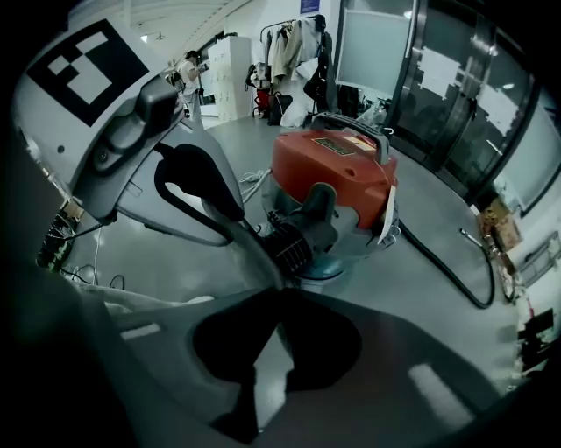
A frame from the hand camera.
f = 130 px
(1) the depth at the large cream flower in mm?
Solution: No large cream flower in view, so I can't say.
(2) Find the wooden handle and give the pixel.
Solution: I can't see the wooden handle here.
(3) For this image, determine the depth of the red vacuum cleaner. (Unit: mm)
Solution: 134 mm
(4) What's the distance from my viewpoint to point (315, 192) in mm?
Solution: 128 mm
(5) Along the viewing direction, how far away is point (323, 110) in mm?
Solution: 1369 mm
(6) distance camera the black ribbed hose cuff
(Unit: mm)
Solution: 133 mm
